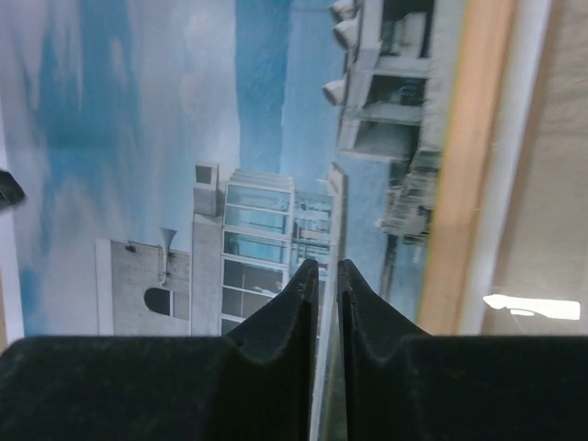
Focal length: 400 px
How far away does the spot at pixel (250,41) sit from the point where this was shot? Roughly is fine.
19 centimetres

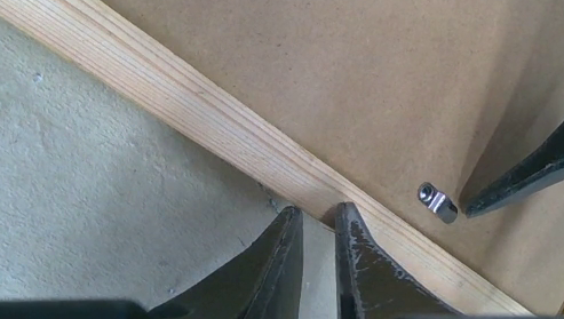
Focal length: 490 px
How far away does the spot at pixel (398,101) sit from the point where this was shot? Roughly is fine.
16 centimetres

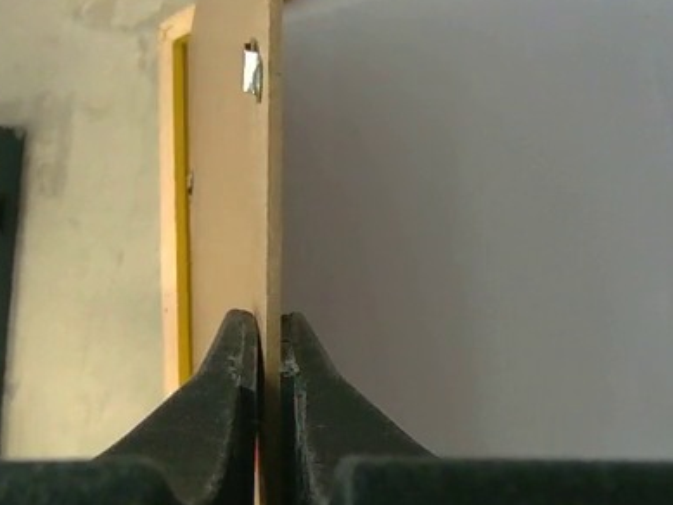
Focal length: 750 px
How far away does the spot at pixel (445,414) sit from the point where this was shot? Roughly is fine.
31 centimetres

